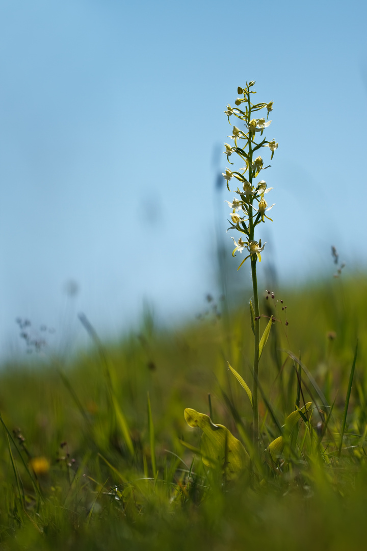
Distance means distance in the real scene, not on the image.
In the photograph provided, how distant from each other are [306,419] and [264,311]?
3.34 ft

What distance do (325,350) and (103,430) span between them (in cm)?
166

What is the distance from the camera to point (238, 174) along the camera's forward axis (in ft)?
7.32

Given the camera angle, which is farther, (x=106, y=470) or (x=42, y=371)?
(x=42, y=371)

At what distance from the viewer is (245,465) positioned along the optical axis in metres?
1.91

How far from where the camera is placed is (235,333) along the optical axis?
3.00 metres

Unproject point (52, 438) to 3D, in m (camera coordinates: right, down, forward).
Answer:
(-0.94, 1.16, 3.09)

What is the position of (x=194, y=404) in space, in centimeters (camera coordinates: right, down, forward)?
(9, 110, 368)

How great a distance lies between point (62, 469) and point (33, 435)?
106 cm

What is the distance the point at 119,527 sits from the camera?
5.16 feet

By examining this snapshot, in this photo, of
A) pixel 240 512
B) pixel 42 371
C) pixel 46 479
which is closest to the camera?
pixel 240 512

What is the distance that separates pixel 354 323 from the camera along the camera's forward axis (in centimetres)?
349

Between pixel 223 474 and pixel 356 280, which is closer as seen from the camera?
pixel 223 474

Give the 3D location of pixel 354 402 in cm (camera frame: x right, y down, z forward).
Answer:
(113, 84, 286)

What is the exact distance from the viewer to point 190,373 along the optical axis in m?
4.12

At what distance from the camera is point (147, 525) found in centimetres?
156

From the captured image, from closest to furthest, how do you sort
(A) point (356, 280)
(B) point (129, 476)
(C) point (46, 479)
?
1. (B) point (129, 476)
2. (C) point (46, 479)
3. (A) point (356, 280)

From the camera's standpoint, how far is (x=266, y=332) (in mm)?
2020

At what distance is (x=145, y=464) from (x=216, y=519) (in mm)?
731

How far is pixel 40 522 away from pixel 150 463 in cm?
92

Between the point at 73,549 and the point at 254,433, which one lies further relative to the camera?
the point at 254,433

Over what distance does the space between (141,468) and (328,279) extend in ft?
7.97

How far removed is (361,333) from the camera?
11.3ft
